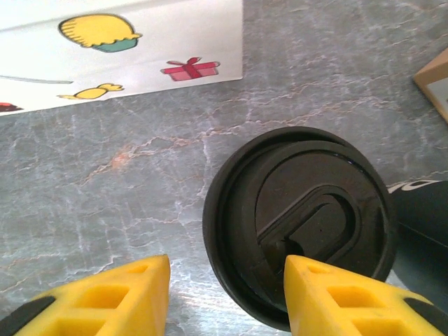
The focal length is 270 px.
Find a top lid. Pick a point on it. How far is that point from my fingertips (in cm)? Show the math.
Where the fingertips would meet: pixel (227, 268), depth ≈ 9.3 cm
Top lid: pixel (301, 216), depth ≈ 11.0 cm
Forward = object depth - fingertip depth = 11.0 - 9.3 = 1.7 cm
Right of the fingertips ≈ 3.0 cm
Down from the fingertips ≈ -1.5 cm
Total distance = √(forward² + right² + down²) = √(1.7² + 3.0² + (-1.5)²) = 3.8 cm
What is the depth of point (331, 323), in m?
0.06
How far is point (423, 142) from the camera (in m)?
0.18
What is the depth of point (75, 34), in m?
0.09
